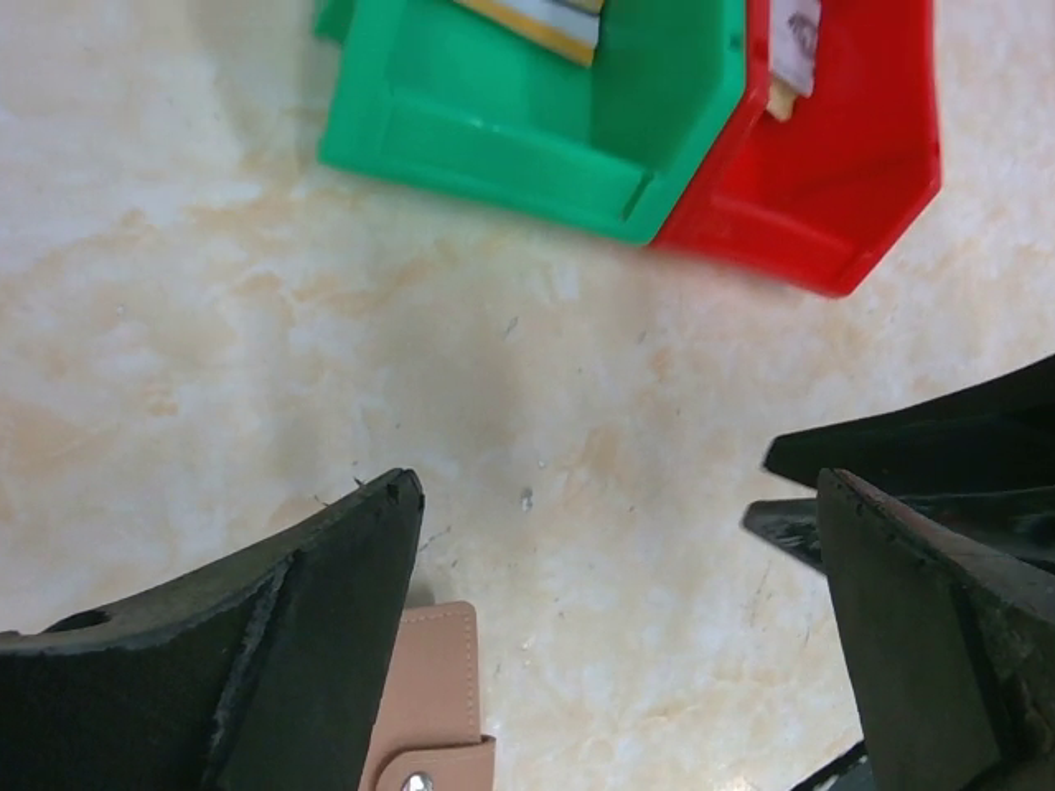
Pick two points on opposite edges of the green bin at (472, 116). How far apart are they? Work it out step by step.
Real size ~ 12.5 cm
Edge pixels: (328, 121), (724, 121)
Size in the image = 724 - 328 = 396 px
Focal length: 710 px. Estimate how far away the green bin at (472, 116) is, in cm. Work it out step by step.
Distance from the camera = focal length * real size / size in the image = 710 * 12.5 / 396 = 22.4 cm
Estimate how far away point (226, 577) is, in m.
0.09
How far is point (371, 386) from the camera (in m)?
0.23
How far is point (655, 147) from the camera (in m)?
0.25
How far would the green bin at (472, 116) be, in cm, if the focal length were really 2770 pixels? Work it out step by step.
Distance from the camera = focal length * real size / size in the image = 2770 * 12.5 / 396 = 87.4 cm
